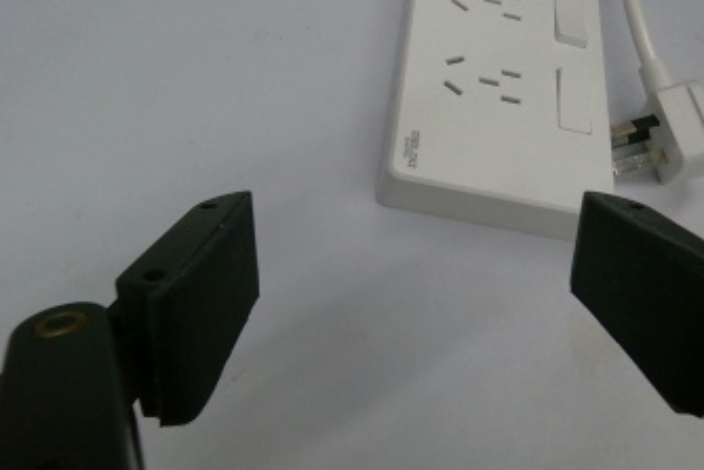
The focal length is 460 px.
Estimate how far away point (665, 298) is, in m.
0.080
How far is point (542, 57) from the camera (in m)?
0.186
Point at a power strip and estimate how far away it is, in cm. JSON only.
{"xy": [498, 150], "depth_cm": 16.7}
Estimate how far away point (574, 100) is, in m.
0.179
